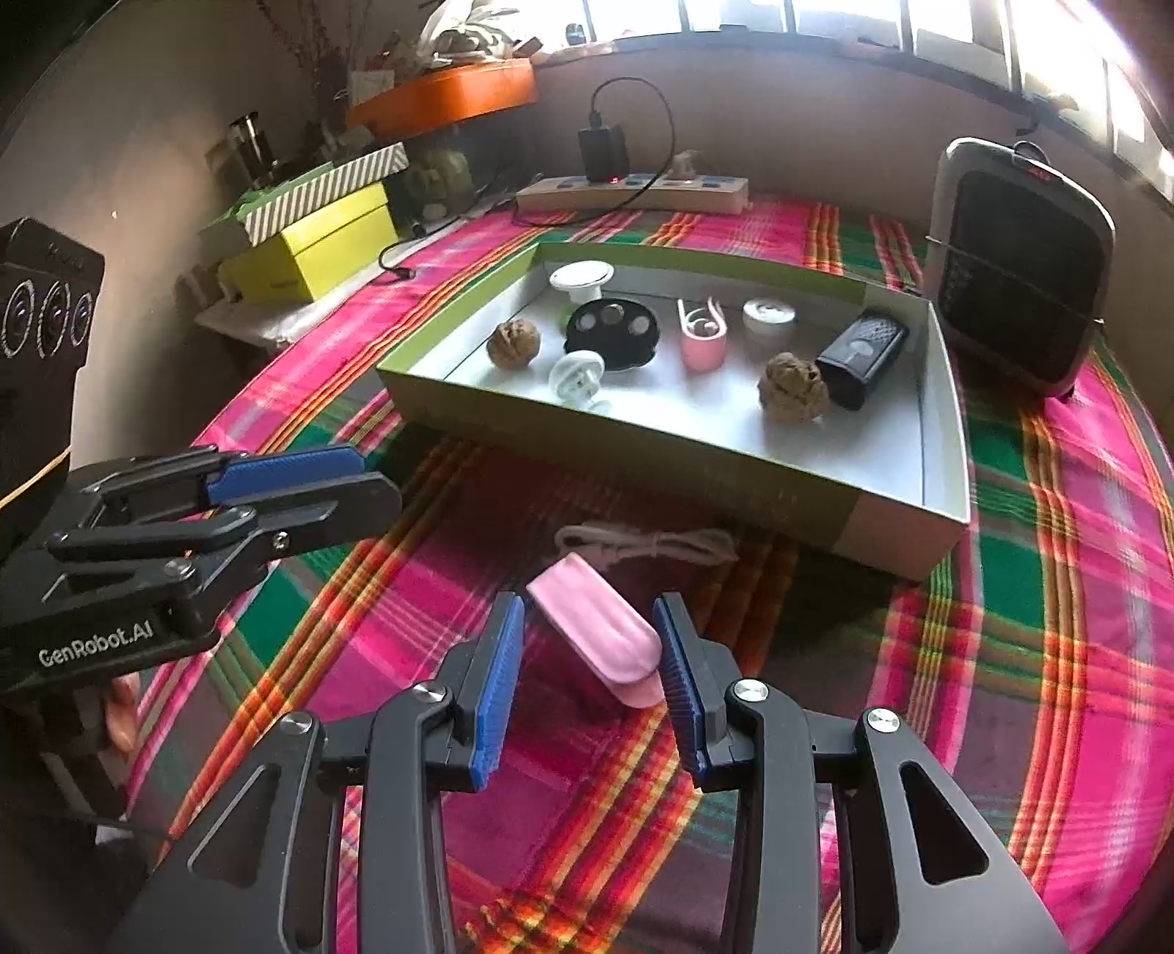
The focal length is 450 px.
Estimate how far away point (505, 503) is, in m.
0.174
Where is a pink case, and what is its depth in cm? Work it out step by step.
Location: (599, 627)
Opposite edges: (579, 657), (634, 609)
Apparent size = √((634 − 579)² + (657 − 609)²) = 73 px
Actual size ≈ 1.9 cm
Distance = focal length × actual size / apparent size = 450 × 1.9 / 73 = 11.7 cm
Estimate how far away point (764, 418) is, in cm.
17.8
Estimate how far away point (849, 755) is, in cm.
6.1
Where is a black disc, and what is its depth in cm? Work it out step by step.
Location: (613, 330)
Opposite edges: (565, 335), (660, 335)
Apparent size = 660 − 565 = 95 px
Actual size ≈ 4.6 cm
Distance = focal length × actual size / apparent size = 450 × 4.6 / 95 = 21.8 cm
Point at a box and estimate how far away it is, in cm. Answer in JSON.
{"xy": [910, 525], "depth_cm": 10.6}
